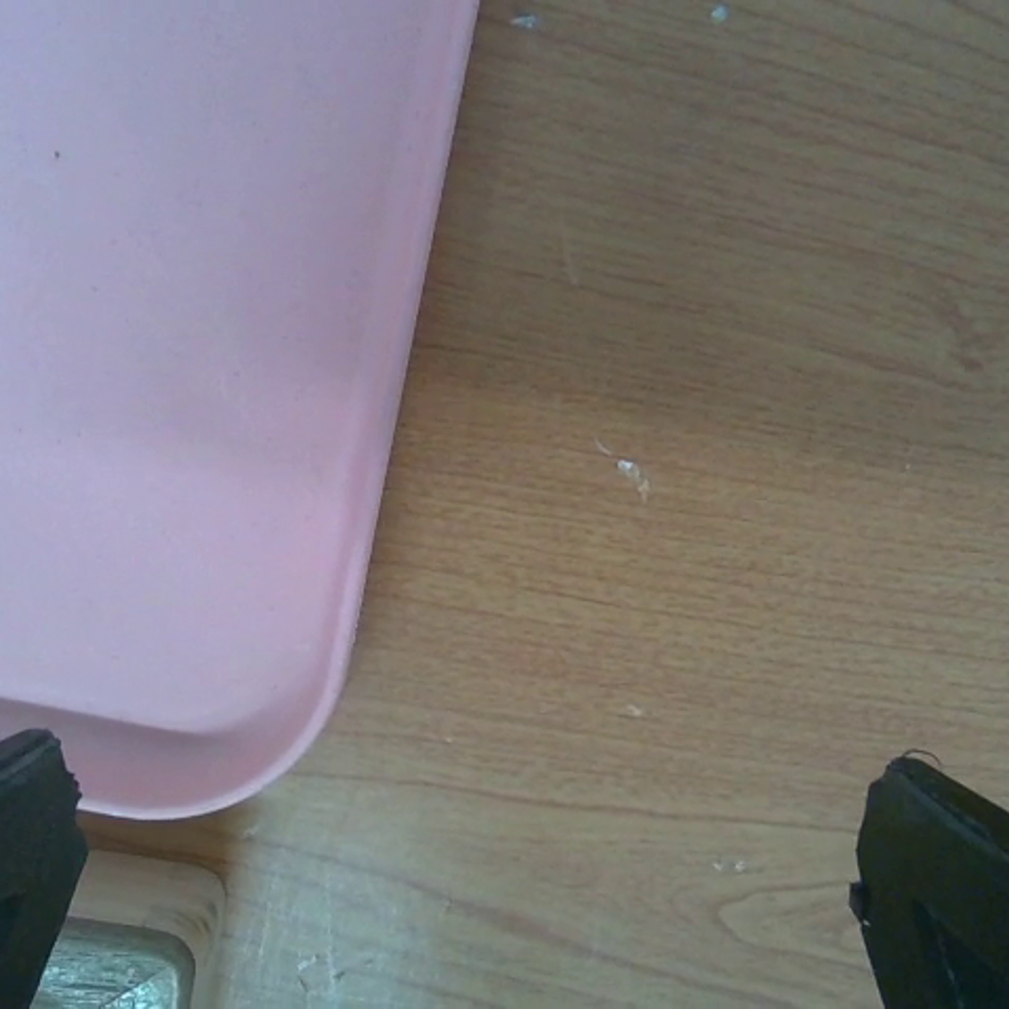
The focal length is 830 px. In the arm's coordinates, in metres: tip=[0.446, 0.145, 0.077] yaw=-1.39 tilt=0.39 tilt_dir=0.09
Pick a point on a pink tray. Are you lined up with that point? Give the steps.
Pink tray: pixel (112, 242)
Where the gripper would land: (463, 657)
Offset right in the image ≈ -0.064 m
Offset up in the image ≈ 0.077 m
Image right, in the arm's axes = (cos(yaw), sin(yaw)) = (cos(-1.39), sin(-1.39)) = (0.180, -0.984)
Image up, in the arm's axes = (-sin(yaw), cos(yaw)) = (0.984, 0.180)
Move = offset right · image right + offset up · image up = -0.064 · (0.180, -0.984) + 0.077 · (0.984, 0.180) = (0.064, 0.077) m
Target = tip + move = (0.446, 0.145) + (0.064, 0.077) = (0.510, 0.222) m
Length of the move = √(0.064² + 0.077²) = 0.100 m
Lined up (within 0.02 m)? 0.100 ≥ 0.02, so no
